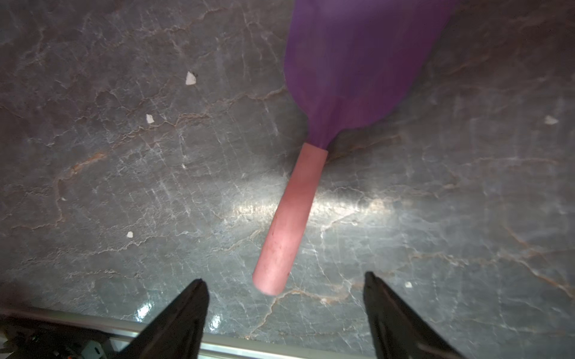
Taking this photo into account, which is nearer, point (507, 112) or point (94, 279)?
point (507, 112)

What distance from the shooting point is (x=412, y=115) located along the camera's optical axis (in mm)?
123

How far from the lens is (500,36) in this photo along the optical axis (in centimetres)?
10.5

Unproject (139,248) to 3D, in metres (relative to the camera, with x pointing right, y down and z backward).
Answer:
(-0.146, 0.069, -0.204)

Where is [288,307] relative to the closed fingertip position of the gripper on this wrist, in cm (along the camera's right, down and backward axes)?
(0.4, 6.3, -9.0)

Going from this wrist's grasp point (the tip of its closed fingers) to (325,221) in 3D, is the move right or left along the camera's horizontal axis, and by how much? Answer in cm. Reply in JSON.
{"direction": "right", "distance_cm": 3.1}

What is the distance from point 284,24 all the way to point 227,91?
0.054m

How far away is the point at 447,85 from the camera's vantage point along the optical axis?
0.377 ft

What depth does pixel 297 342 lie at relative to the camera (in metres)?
0.195

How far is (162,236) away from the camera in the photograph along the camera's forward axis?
19.2 cm

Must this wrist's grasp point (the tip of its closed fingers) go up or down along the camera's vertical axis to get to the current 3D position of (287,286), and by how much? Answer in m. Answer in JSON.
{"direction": "down", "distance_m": 0.041}

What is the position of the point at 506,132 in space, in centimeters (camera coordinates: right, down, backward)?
(12.8, -2.3, -11.5)

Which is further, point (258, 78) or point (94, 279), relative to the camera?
point (94, 279)

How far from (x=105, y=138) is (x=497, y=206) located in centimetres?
29.8

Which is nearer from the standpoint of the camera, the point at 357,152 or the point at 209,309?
the point at 357,152

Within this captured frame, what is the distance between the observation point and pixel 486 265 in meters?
0.138

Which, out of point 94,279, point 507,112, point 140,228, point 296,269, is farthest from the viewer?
point 94,279

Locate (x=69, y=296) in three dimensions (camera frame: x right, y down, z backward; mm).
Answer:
(-273, 145, -257)

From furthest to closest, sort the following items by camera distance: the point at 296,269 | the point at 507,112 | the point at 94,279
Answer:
the point at 94,279 > the point at 296,269 > the point at 507,112

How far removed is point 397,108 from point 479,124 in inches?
1.80

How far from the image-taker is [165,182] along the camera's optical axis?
0.174 metres

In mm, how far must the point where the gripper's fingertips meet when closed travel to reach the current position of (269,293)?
52

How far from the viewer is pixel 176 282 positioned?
0.206 metres

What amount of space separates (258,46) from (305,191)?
0.092 meters

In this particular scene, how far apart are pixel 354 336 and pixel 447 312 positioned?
0.076 meters

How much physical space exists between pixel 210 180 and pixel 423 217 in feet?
0.524

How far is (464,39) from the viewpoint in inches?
4.25
